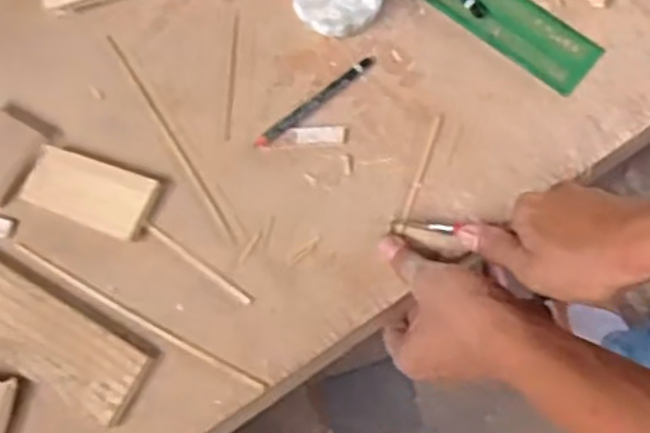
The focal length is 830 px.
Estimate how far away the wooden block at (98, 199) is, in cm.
58.0
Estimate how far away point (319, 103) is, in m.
0.59
